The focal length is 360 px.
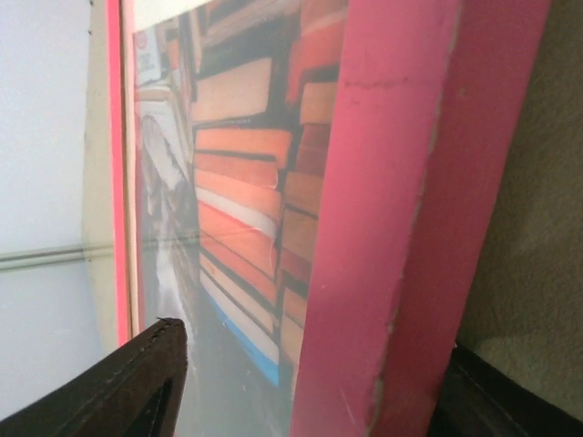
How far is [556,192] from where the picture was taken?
2.50 inches

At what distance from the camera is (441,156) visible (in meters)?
0.057

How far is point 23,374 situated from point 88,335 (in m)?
0.118

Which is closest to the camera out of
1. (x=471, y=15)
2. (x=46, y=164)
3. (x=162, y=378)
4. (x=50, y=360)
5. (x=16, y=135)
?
(x=471, y=15)

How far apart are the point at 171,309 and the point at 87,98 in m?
0.424

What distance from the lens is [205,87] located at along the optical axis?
168 millimetres

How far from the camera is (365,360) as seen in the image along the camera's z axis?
2.67 inches

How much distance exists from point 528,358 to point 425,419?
2.4 cm

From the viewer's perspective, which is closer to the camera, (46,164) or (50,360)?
(46,164)

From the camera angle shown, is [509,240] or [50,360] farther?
[50,360]

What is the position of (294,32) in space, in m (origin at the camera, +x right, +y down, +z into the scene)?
(0.001, -0.058, 0.111)

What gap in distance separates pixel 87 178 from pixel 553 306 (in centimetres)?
67.3

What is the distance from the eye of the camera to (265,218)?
0.131 m

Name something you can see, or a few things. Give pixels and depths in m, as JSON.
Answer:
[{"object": "pink rail", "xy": [401, 209], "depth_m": 0.061}]

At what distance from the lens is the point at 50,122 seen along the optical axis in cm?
54.0

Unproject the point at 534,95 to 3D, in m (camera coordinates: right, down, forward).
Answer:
(0.045, -0.022, 0.065)

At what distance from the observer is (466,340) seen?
0.081m

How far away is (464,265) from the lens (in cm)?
6.4
